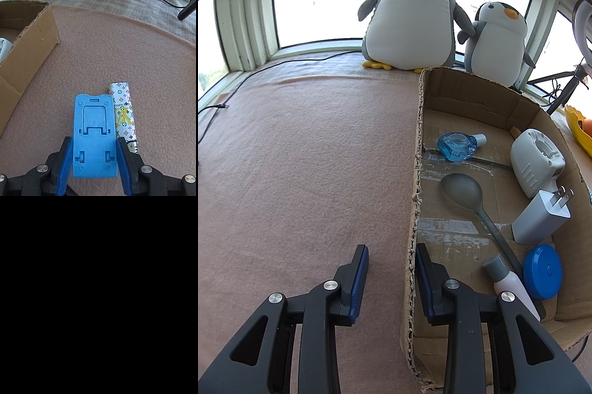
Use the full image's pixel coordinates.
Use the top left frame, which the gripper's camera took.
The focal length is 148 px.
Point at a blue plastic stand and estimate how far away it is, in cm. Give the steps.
Pixel: (93, 118)
Opposite edges: (73, 136), (115, 136)
Apparent size = 115 − 73 = 42 px
Real size ≈ 3.5 cm
Depth = focal length × real size / apparent size = 148 × 3.5 / 42 = 12.3 cm
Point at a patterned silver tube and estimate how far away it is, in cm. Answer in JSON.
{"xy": [123, 109], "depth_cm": 15.0}
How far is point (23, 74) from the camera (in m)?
0.152
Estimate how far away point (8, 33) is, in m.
0.210
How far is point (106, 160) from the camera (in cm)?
11.2
